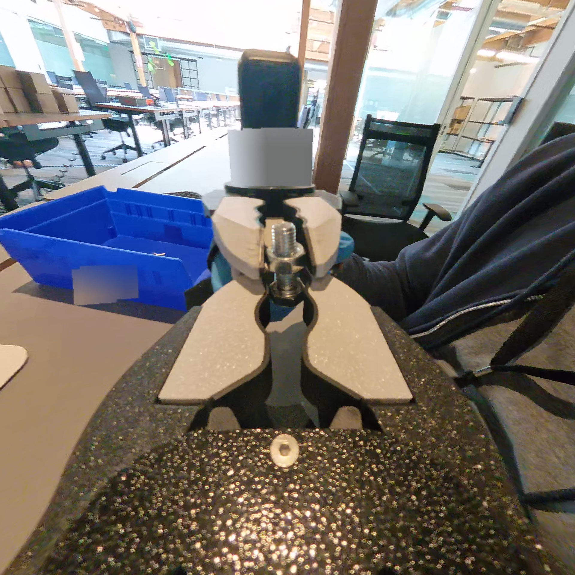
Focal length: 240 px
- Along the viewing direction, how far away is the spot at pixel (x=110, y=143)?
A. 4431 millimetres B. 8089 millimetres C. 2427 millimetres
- A. 4431 millimetres
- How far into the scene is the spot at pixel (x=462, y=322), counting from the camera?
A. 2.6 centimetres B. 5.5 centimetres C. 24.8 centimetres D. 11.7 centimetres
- C. 24.8 centimetres
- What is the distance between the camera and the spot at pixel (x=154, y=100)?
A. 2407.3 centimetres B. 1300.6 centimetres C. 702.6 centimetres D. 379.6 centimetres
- D. 379.6 centimetres
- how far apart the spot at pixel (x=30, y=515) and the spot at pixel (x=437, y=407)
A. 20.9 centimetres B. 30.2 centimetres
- B. 30.2 centimetres
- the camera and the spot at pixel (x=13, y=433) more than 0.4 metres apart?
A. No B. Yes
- A. No
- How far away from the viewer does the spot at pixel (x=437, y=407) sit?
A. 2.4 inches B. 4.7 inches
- A. 2.4 inches
